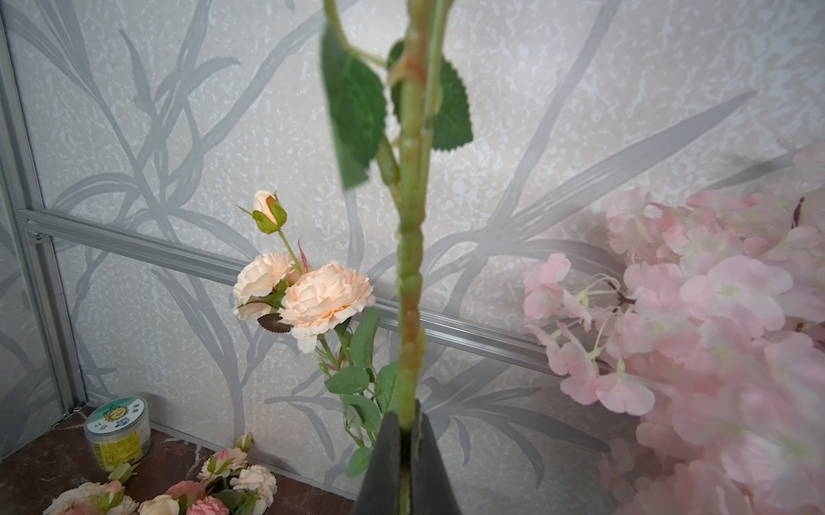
Question: Looking at this picture, how long is the small green-lidded jar?
Options: 0.112 metres | 0.512 metres | 0.240 metres
Answer: 0.112 metres

Question: In this picture, how far from the camera is the small green-lidded jar?
Options: 0.159 metres | 0.285 metres | 0.510 metres | 0.089 metres
Answer: 0.510 metres

